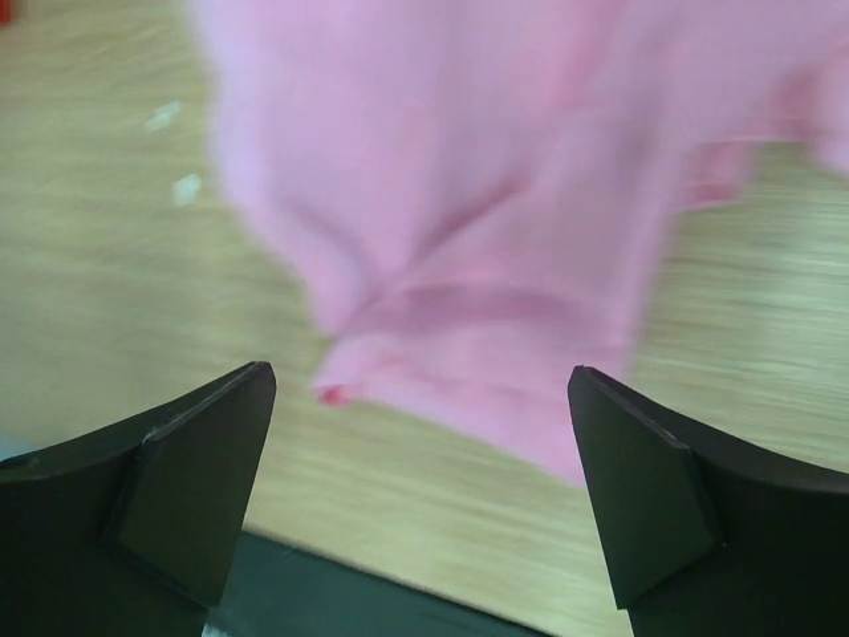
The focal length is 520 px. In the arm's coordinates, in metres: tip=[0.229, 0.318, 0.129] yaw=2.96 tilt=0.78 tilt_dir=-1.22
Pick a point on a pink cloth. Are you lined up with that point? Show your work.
Pink cloth: pixel (470, 171)
Spot straight below the gripper: (524, 310)
Error right in the picture ≈ -0.028 m
Error up in the picture ≈ 0.064 m
Picture right, in the arm's axes = (cos(yaw), sin(yaw)) = (cos(2.96), sin(2.96)) = (-0.984, 0.181)
Picture up, in the arm's axes = (-sin(yaw), cos(yaw)) = (-0.181, -0.984)
Move = error right × picture right + error up × picture up = -0.028 × (-0.984, 0.181) + 0.064 × (-0.181, -0.984) = (0.016, -0.068) m
New position = tip + move = (0.229, 0.318) + (0.016, -0.068) = (0.245, 0.250) m
Distance to move = √(0.016² + (-0.068)²) = 0.070 m
Lined up (within 0.02 m)? 0.070 ≥ 0.02, so no
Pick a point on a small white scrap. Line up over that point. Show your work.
Small white scrap: pixel (161, 120)
Spot straight below the gripper: (524, 310)
Error right in the picture ≈ -0.221 m
Error up in the picture ≈ 0.097 m
Picture right, in the arm's axes = (cos(yaw), sin(yaw)) = (cos(2.96), sin(2.96)) = (-0.984, 0.181)
Picture up, in the arm's axes = (-sin(yaw), cos(yaw)) = (-0.181, -0.984)
Move = error right × picture right + error up × picture up = -0.221 × (-0.984, 0.181) + 0.097 × (-0.181, -0.984) = (0.200, -0.135) m
New position = tip + move = (0.229, 0.318) + (0.200, -0.135) = (0.429, 0.183) m
Distance to move = √(0.200² + (-0.135)²) = 0.241 m
Lined up before the move (within 0.02 m)? 0.241 ≥ 0.02, so no
